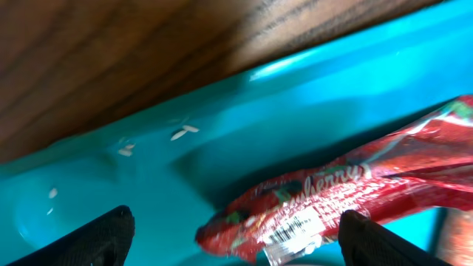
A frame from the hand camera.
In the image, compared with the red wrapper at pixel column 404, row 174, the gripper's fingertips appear lower.
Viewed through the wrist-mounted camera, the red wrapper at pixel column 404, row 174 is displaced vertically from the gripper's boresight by 0.015 metres up.
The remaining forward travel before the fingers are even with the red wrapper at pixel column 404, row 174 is 0.009 metres.
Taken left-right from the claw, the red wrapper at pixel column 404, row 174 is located 0.069 metres right.
